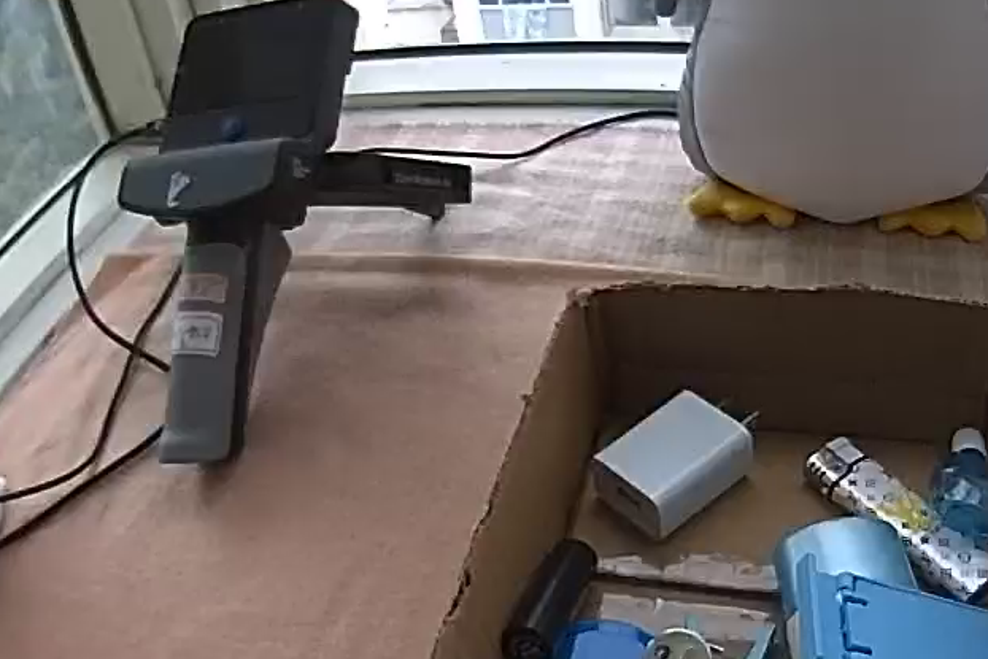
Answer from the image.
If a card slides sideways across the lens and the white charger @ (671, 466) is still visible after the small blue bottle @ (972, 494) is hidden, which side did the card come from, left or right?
Right
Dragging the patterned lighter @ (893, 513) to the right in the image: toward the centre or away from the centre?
Away from the centre
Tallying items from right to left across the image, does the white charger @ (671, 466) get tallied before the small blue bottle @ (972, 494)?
No
